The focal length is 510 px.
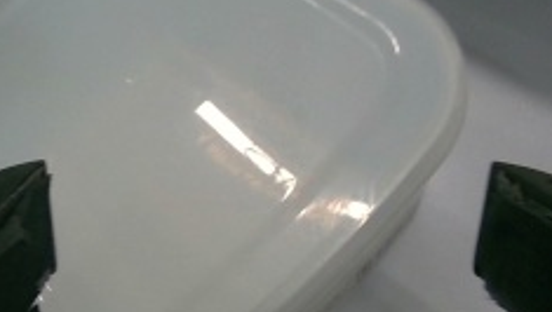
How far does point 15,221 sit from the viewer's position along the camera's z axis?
70mm

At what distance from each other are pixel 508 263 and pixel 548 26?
123 mm

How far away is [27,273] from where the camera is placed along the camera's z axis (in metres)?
0.073

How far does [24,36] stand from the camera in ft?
0.445

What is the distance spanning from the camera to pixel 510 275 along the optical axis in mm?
88

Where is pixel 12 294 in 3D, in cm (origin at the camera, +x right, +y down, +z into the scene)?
(-3.8, 2.0, 6.9)

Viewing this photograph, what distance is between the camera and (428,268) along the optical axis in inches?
5.98

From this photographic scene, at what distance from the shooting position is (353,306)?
15.0 cm

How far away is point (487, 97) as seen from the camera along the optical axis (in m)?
0.174

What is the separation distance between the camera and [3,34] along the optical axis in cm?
13.5

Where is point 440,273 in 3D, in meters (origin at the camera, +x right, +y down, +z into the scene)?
(0.046, 0.033, 0.151)

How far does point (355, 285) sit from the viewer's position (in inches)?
6.02

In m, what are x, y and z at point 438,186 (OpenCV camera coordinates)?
(0.049, 0.009, 0.163)
